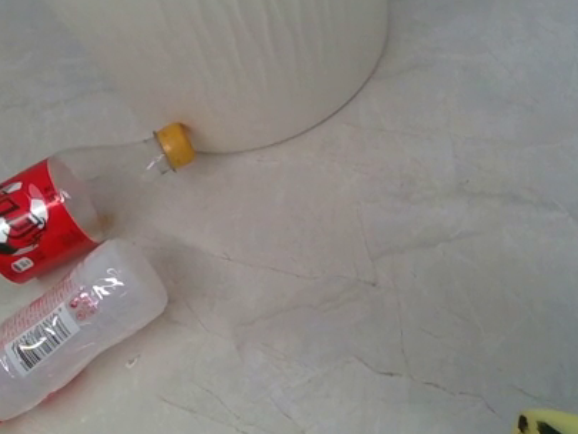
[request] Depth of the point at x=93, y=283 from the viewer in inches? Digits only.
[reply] 12.2
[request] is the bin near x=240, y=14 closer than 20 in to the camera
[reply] yes
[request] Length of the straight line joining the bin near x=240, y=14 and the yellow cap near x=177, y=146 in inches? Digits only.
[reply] 4.1
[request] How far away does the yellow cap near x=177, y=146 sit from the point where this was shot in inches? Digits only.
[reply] 14.8
